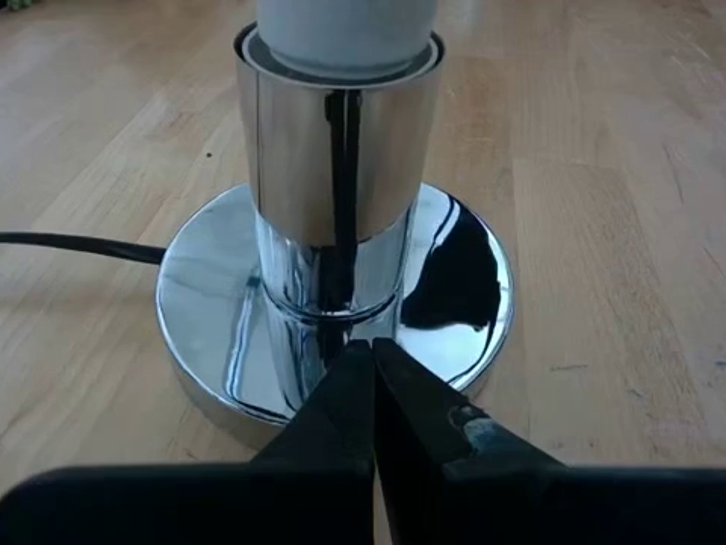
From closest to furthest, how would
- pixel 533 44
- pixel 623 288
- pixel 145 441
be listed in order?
pixel 145 441, pixel 623 288, pixel 533 44

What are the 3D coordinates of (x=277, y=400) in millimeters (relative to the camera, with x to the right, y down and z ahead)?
(-20, 30, 112)

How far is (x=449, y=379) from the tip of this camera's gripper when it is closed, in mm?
22

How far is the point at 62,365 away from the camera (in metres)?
0.137

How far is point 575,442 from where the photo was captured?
0.131m

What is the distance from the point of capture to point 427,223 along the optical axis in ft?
0.521

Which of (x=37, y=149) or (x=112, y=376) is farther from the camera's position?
(x=37, y=149)

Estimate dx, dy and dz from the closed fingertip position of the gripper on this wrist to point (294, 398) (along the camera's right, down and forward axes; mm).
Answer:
(-18, 9, 3)

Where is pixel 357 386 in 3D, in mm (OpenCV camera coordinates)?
(-1, 19, 80)

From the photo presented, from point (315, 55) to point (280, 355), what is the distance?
0.070 m

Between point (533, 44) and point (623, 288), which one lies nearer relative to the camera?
point (623, 288)

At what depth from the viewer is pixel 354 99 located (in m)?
0.076

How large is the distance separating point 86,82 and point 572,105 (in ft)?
0.834

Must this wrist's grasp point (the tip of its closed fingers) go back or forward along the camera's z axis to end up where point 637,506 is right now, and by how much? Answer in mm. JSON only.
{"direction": "back", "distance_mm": 72}

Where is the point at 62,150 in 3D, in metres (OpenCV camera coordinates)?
(-0.137, -0.056, 0.213)

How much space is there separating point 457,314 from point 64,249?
133 mm

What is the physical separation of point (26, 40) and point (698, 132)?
38.0cm

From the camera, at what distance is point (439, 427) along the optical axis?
0.224 feet

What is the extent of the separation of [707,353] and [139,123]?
246 millimetres

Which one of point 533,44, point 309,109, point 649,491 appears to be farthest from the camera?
point 533,44

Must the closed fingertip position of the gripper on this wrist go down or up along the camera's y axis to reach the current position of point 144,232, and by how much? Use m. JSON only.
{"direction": "up", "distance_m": 0.035}

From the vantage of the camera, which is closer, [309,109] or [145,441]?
[309,109]

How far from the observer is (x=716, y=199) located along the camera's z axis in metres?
0.202

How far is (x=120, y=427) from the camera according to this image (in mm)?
123

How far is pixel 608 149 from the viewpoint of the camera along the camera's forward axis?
0.222 m

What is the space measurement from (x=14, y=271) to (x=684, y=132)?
11.14 inches

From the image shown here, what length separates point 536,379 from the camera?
5.62 inches
